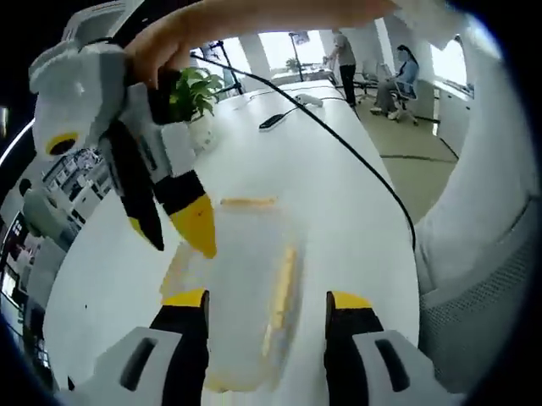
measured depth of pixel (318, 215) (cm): 25
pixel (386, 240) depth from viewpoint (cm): 19
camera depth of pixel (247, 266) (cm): 22
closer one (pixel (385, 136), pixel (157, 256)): pixel (157, 256)
